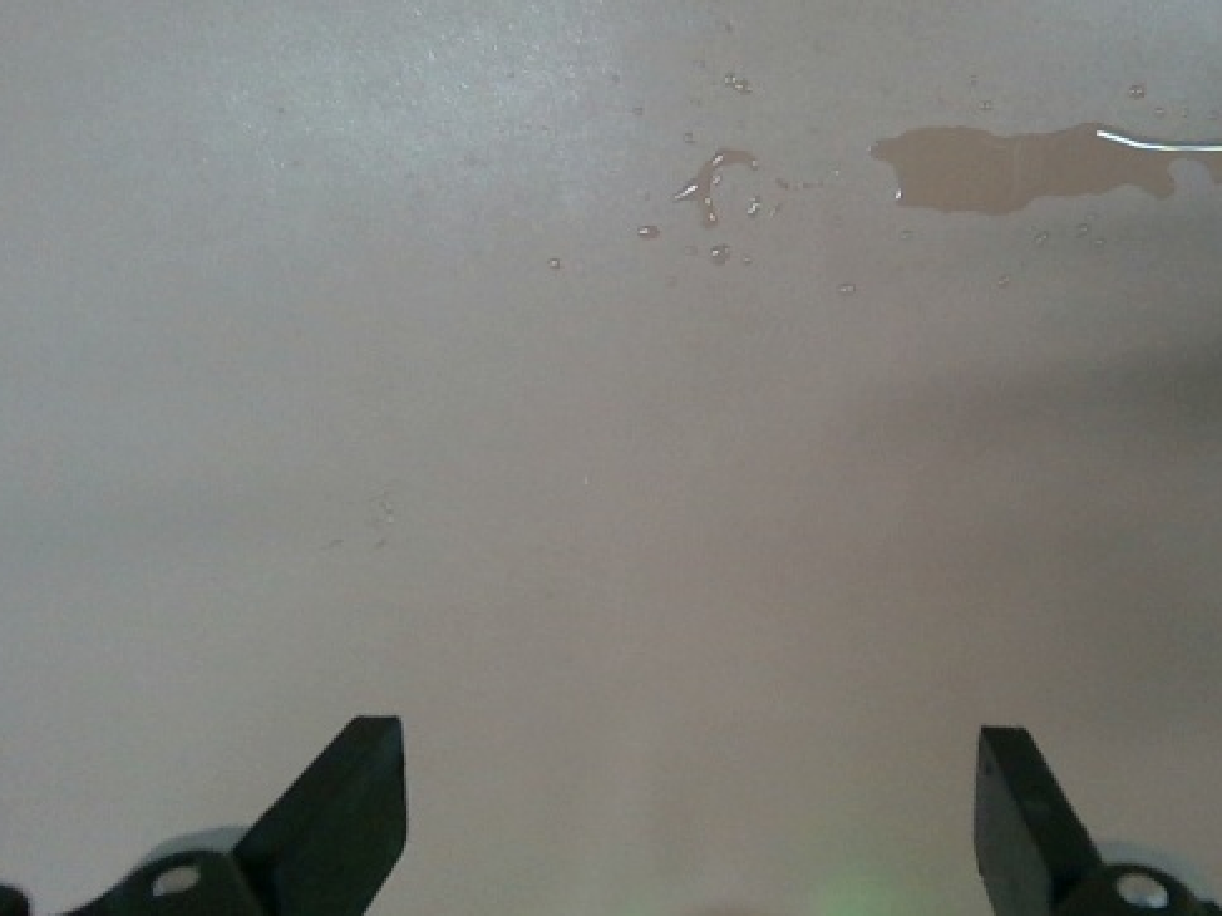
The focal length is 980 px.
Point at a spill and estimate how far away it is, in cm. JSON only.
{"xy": [1047, 169], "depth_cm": 54.7}
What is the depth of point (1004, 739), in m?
0.144
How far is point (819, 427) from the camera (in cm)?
59.1
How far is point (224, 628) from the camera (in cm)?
63.6
